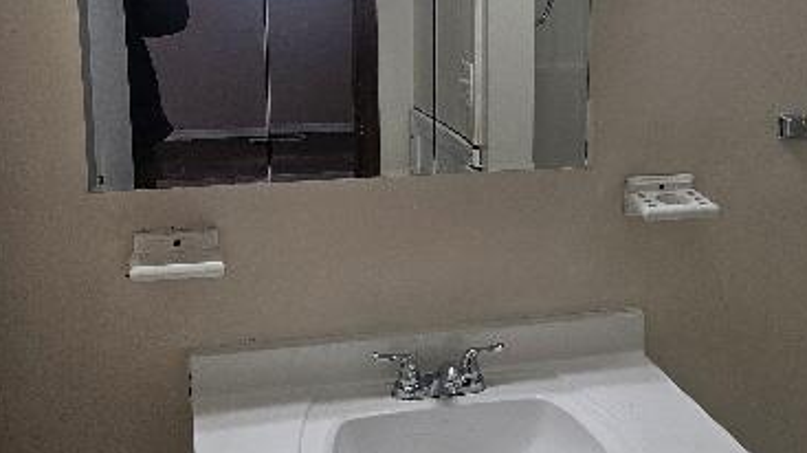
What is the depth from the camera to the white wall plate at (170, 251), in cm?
171.6
